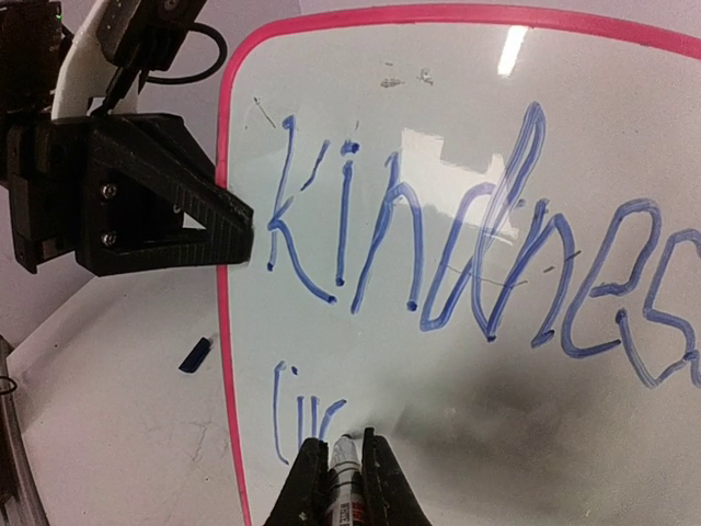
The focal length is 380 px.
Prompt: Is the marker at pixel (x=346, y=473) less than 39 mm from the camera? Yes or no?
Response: no

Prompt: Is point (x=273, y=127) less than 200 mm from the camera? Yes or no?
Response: yes

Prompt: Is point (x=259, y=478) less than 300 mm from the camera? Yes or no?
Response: yes

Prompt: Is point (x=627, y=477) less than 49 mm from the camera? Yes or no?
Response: no

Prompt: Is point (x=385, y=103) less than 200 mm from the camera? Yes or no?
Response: yes

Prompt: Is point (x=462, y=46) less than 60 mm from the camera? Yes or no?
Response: no

